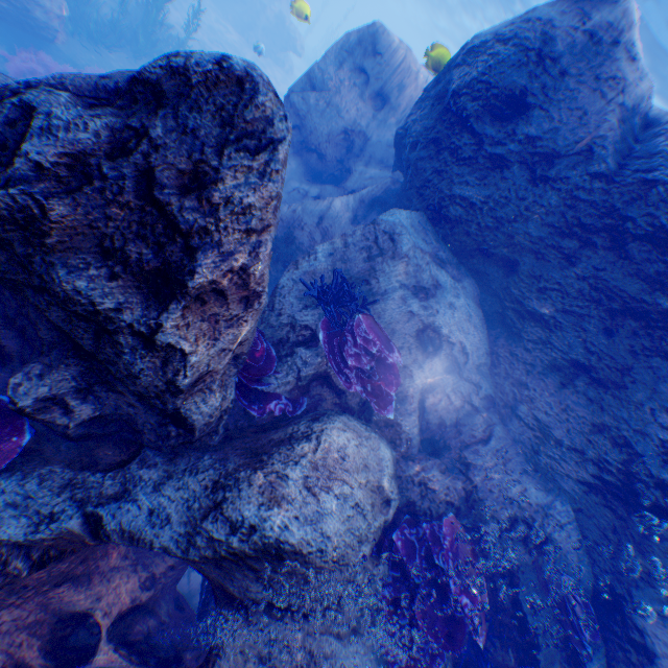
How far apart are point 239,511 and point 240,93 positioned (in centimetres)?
319

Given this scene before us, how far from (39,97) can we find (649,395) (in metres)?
6.60

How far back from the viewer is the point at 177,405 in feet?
9.71

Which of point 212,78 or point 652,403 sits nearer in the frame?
point 212,78

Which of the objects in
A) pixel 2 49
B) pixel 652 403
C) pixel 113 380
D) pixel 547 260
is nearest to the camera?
pixel 113 380

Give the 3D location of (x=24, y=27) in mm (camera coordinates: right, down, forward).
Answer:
(-10301, -10197, 11117)

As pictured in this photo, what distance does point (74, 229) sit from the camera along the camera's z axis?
2230 millimetres

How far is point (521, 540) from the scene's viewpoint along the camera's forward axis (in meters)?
4.54

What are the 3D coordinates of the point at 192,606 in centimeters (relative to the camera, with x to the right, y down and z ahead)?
(-203, 393, 480)

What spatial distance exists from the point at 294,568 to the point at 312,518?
0.46 metres

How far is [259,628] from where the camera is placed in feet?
10.4

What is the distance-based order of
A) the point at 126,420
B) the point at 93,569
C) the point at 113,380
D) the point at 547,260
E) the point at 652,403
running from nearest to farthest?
1. the point at 113,380
2. the point at 126,420
3. the point at 93,569
4. the point at 652,403
5. the point at 547,260

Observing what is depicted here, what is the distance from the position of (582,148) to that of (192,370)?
5.64 meters

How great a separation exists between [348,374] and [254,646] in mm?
2864

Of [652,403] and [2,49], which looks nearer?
[652,403]

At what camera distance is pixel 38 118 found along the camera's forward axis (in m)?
2.03

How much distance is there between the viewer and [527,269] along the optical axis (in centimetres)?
508

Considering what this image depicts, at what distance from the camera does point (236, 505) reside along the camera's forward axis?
288cm

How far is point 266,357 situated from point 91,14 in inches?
752

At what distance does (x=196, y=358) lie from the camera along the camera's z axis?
278 centimetres

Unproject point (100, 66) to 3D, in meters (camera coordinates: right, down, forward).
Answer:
(-9.20, -10.56, 13.17)

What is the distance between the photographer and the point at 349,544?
316cm

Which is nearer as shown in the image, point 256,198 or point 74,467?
point 256,198
